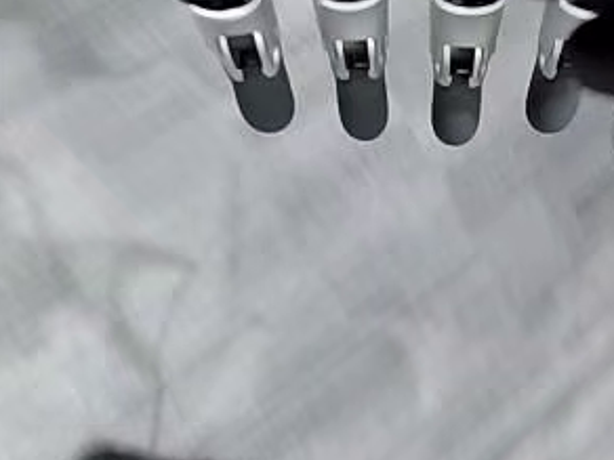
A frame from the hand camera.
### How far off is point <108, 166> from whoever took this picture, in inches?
23.7 inches.

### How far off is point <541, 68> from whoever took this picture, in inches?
5.4 inches.

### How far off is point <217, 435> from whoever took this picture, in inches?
24.5 inches.

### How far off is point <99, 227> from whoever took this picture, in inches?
23.7 inches.

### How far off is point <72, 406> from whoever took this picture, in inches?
23.8 inches.

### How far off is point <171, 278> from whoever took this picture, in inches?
24.1 inches.

